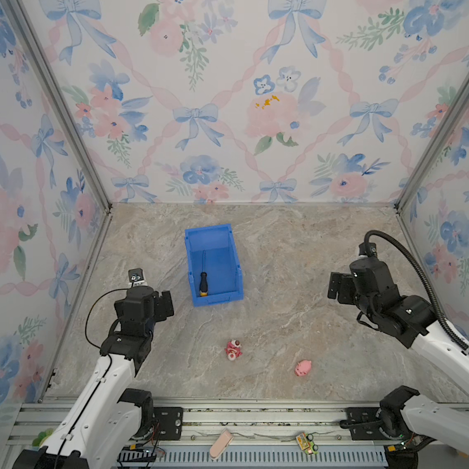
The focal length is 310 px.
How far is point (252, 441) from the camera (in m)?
0.736
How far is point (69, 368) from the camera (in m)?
0.844
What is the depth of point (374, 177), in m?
1.161
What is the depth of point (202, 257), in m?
1.066
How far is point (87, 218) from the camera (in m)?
1.143
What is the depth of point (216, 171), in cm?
114.3
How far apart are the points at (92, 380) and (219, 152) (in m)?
0.792
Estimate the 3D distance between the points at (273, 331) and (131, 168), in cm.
76.0
